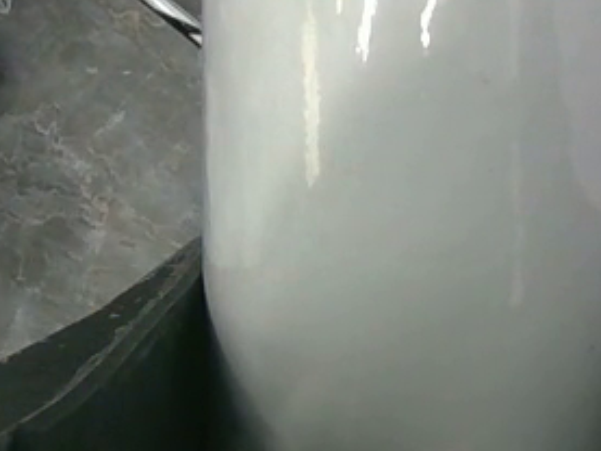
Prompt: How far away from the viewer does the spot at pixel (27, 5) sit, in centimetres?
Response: approx. 34.1 cm

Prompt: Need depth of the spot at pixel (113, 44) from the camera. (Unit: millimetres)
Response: approx. 336 mm

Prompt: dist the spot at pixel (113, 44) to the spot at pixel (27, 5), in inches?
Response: approx. 1.3 in

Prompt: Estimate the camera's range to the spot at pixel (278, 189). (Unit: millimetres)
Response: approx. 103 mm

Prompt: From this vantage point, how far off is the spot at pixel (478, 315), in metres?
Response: approx. 0.098 m

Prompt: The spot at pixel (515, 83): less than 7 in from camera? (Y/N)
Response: Y

